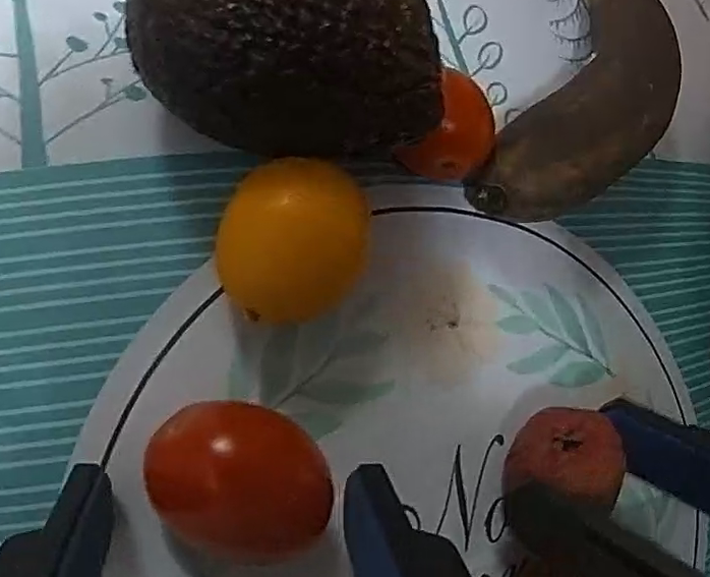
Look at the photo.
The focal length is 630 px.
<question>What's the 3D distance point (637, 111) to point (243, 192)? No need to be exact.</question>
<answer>12cm</answer>
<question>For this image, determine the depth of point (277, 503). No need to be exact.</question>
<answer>10cm</answer>
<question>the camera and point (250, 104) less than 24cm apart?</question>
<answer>yes</answer>
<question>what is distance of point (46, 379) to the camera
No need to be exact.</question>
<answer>12cm</answer>
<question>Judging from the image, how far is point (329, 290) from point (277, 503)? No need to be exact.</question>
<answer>4cm</answer>
